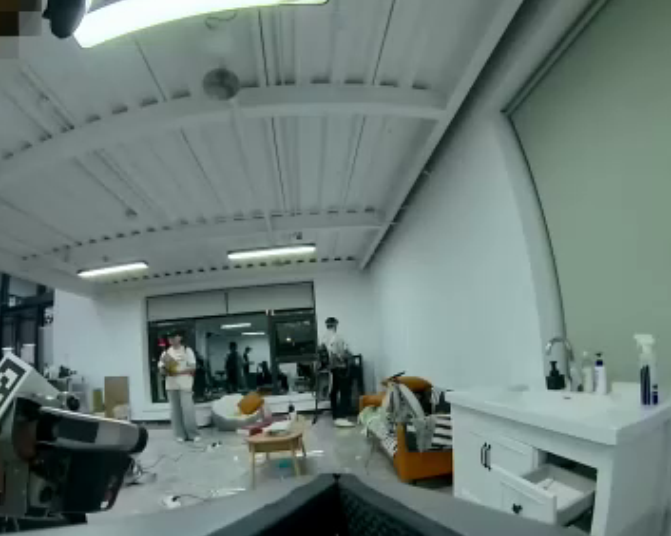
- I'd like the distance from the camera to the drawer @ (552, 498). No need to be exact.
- approx. 18 inches
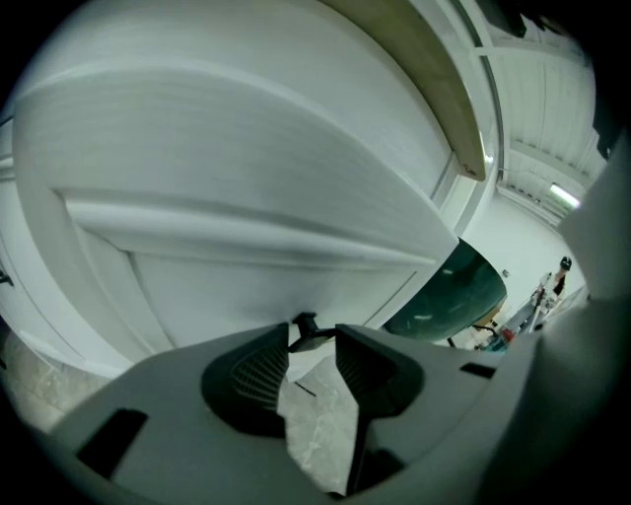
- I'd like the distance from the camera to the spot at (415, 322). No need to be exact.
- approx. 29 inches
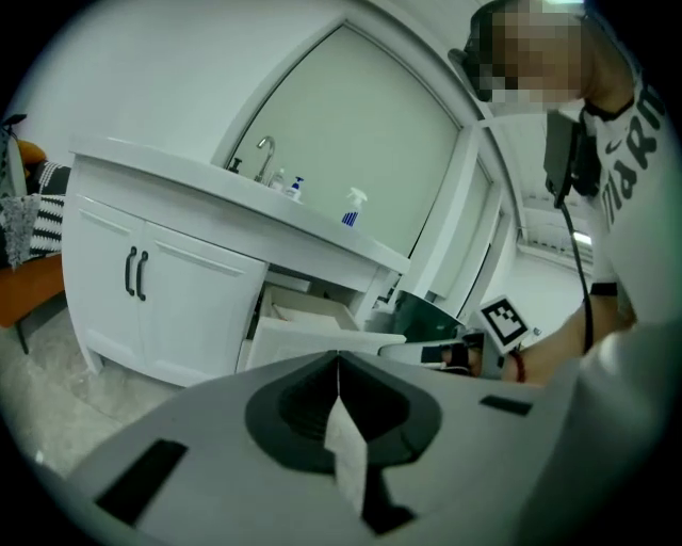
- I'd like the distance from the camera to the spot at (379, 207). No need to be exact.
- approx. 44 inches
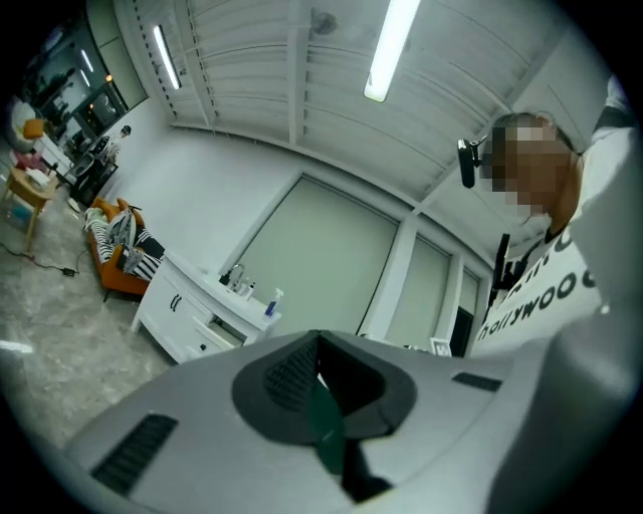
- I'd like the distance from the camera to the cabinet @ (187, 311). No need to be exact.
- approx. 32 inches
